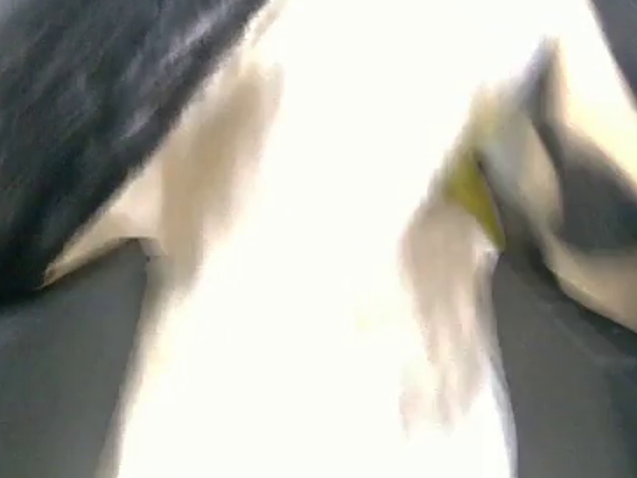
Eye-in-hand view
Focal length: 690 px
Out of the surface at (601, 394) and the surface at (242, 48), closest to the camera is the surface at (601, 394).
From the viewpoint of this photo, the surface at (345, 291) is 5.3 inches away.
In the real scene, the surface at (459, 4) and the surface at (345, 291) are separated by 2.3 inches, point to point.
